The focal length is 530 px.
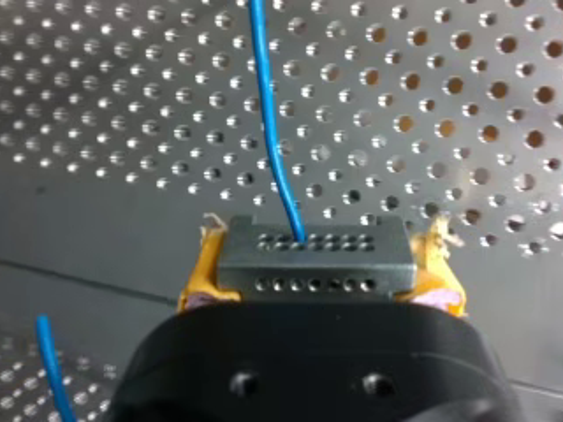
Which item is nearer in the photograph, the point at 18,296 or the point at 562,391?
the point at 562,391

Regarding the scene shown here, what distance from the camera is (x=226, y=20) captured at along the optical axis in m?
0.277

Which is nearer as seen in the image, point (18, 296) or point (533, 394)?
point (533, 394)

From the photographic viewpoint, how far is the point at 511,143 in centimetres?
24.1

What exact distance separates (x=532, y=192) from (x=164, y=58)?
0.662 ft

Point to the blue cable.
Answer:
[268,132]

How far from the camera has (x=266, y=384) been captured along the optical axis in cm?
7.3

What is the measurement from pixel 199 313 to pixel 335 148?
0.632 ft

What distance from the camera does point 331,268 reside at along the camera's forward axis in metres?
0.113

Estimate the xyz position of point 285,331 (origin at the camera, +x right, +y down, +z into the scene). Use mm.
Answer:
(1, 19, 82)

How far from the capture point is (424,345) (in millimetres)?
78

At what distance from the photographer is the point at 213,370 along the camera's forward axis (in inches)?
2.99

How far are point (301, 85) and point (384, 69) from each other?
0.140 feet

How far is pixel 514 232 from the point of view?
0.809ft

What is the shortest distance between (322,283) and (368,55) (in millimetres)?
171

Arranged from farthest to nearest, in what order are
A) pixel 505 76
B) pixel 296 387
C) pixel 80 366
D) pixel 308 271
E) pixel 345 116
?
pixel 80 366 > pixel 345 116 > pixel 505 76 > pixel 308 271 > pixel 296 387

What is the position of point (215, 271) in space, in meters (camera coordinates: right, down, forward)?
(-0.015, 0.014, 0.123)

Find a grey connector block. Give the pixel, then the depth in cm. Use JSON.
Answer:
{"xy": [312, 268], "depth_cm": 11.3}

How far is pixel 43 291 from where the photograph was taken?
349 mm
